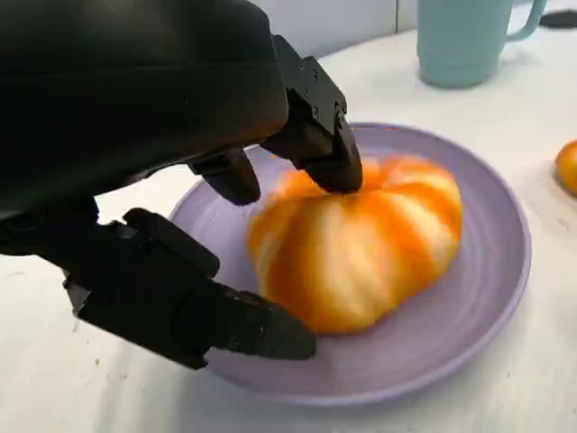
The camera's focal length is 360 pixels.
* **camera-to-point x=360, y=265 distance:** 15.1 cm
* **the lilac round plate at x=488, y=298 / the orange-and-white striped bread at x=357, y=240 distance:** 6.8 cm
* **point x=137, y=193 depth value:** 30.9 cm
* **Euclidean distance point x=196, y=320 to point x=493, y=416:** 12.6 cm
